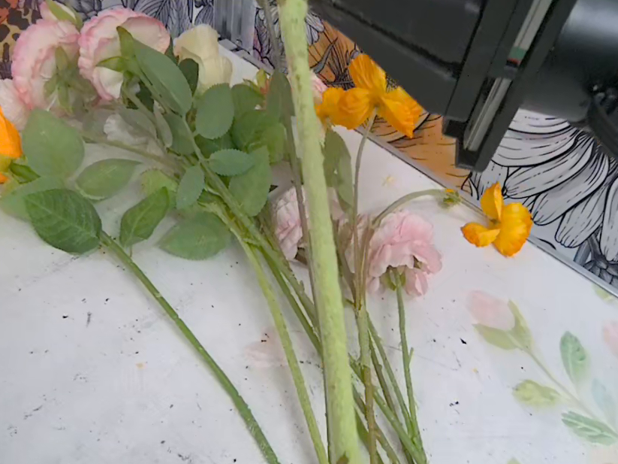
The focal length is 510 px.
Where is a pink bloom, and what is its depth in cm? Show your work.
Pixel: (33, 55)
Endpoints: (21, 95), (61, 22)
Size in pixels = sqrt((61 - 21)**2 + (95 - 22)**2) = 83 px
True size ~ 6.4 cm
Depth = focal length * true size / size in pixels = 510 * 6.4 / 83 = 39.3 cm
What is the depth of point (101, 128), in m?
0.429
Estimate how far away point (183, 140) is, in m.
0.384
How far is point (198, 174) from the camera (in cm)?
38.1
